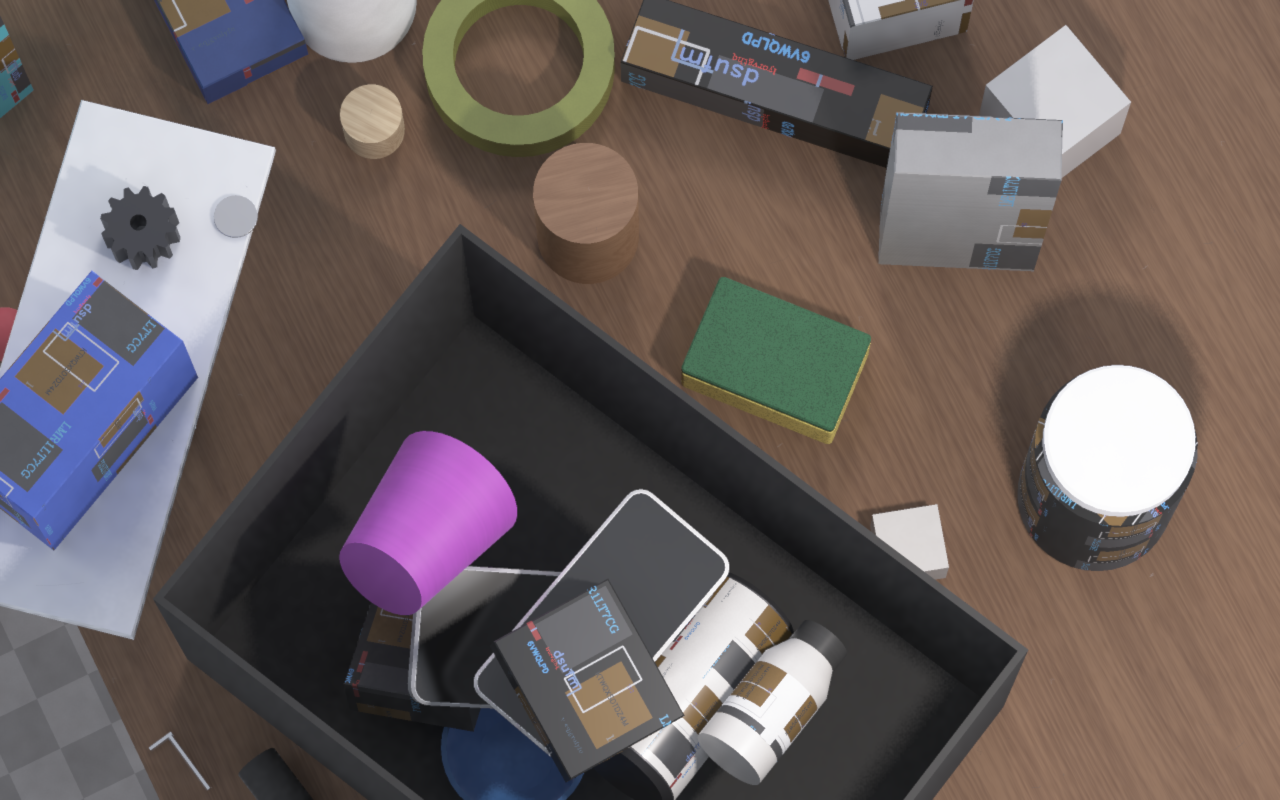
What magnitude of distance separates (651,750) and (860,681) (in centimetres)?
16.4

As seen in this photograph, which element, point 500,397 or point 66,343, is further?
point 500,397

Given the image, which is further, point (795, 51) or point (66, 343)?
point (795, 51)

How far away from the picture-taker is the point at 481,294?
2413 millimetres

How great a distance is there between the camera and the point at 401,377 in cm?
241.7

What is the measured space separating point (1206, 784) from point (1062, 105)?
0.392 m

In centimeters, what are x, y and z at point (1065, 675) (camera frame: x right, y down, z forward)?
(24.0, 15.5, 242.6)

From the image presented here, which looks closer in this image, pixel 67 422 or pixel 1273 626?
pixel 67 422

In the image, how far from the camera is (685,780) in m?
2.333

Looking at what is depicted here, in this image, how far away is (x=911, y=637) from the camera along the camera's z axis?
241.0 cm

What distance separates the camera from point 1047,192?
233.4 centimetres

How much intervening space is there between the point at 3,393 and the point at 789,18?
1.766 feet

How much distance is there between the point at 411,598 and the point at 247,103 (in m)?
0.375

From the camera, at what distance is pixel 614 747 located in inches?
89.79

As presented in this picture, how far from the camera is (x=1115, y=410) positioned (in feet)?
7.596

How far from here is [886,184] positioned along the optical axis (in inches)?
95.16

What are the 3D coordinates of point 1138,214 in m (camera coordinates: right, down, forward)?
(0.288, -0.107, 2.493)

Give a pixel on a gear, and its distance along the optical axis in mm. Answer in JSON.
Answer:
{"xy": [135, 217], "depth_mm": 2361}
